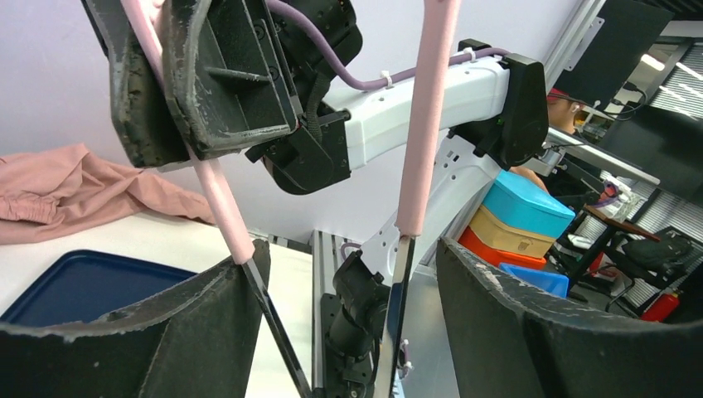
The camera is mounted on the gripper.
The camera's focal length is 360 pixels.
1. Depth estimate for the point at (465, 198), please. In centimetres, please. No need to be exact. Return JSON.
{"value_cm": 42}
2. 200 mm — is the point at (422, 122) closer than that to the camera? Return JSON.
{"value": true}
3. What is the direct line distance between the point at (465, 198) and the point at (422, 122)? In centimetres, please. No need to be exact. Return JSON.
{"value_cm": 33}
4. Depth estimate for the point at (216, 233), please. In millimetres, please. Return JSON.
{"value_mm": 640}
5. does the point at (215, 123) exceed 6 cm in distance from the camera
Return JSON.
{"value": true}
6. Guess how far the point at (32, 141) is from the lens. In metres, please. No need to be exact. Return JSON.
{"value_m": 0.64}
